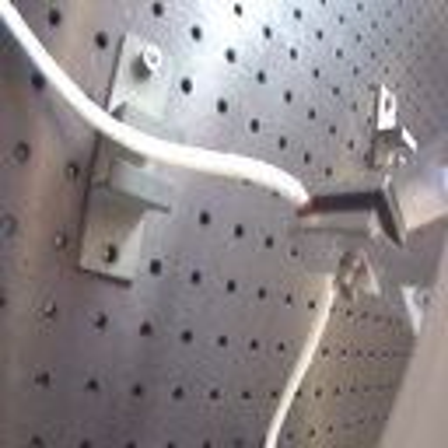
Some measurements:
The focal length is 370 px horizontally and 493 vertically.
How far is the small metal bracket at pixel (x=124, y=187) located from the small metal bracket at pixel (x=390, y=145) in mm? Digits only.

251

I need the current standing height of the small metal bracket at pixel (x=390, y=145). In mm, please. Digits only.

27

